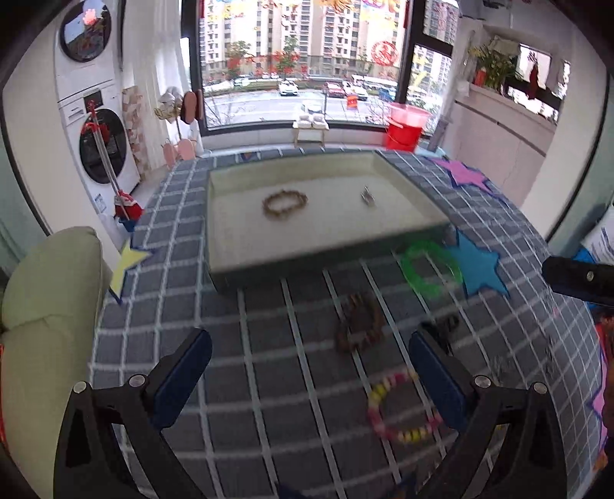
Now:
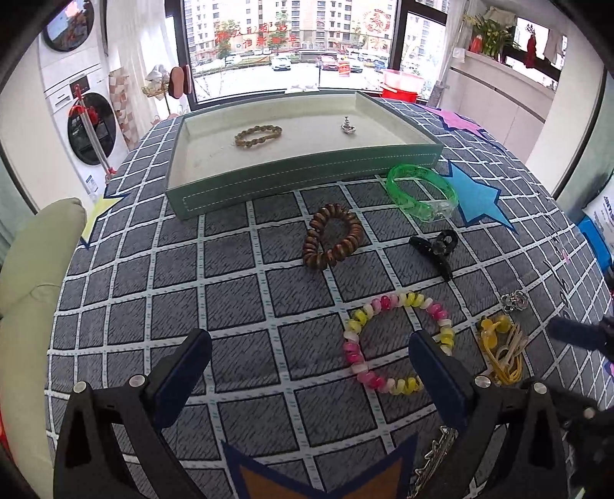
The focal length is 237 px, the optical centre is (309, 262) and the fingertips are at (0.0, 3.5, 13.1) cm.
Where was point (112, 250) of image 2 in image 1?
[150, 313]
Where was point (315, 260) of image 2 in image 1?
[347, 347]
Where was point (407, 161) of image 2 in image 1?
[421, 237]
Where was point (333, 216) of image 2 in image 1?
[360, 305]
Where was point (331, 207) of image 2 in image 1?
[358, 296]
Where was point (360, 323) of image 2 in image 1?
[380, 396]
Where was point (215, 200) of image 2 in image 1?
[253, 279]
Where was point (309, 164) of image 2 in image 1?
[336, 248]
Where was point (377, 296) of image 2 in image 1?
[392, 370]
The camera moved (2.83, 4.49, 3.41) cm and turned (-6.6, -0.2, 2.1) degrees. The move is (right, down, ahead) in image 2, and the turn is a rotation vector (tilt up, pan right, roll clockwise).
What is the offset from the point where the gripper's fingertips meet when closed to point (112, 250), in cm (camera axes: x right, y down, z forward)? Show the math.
In image 1: (150, 313)
Lens distortion: too large to triangulate
Depth by eye ≈ 16.6 cm
Right of the camera ≈ -18.6 cm
Down from the camera ≈ -1.2 cm
Offset = (right, down, depth) - fingertips = (-18.6, -1.2, 16.6) - (0.0, 3.5, 13.1) = (-18.6, -4.7, 3.5) cm
If I closed now, would that point be between the fingertips? no
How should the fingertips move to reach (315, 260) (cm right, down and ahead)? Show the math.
In image 1: (347, 347)
Lens distortion: too large to triangulate
Depth by eye ≈ 14.8 cm
Right of the camera = (x - centre x) · depth / focal length = (315 - 309) · 14.8 / 237 = 0.4 cm
Down from the camera = (y - centre y) · depth / focal length = (260 - 262) · 14.8 / 237 = -0.1 cm
Offset = (right, down, depth) - fingertips = (0.4, -0.1, 14.8) - (0.0, 3.5, 13.1) = (0.4, -3.6, 1.7) cm
If I closed now, would that point be between the fingertips? no
